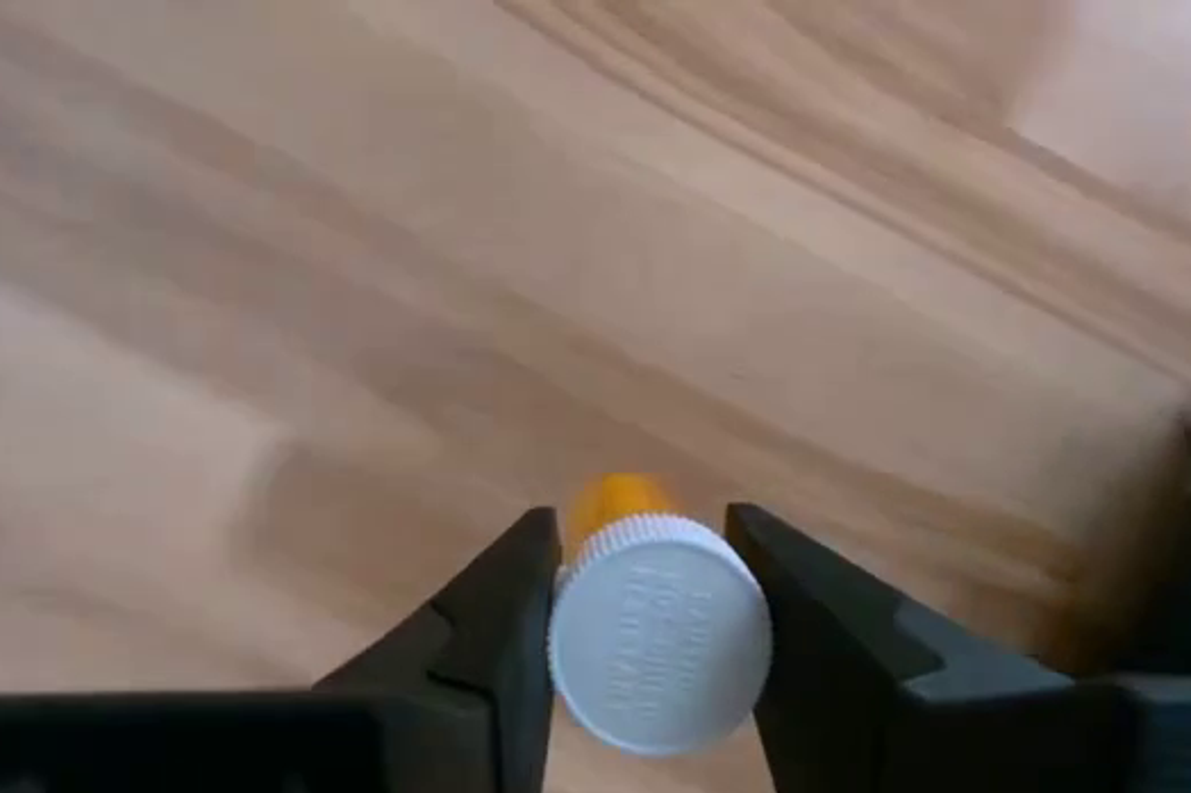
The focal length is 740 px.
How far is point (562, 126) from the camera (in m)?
0.153
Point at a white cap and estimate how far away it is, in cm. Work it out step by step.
Position in the image: (660, 650)
Endpoints: (615, 743), (706, 530)
Span in the image = sqrt((706 - 615)^2 + (743 - 530)^2) = 232 px
Real span ≈ 2.6 cm
Distance = focal length * real span / span in the image = 740 * 2.6 / 232 = 8.3 cm
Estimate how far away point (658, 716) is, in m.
0.082
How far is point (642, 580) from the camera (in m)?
0.081
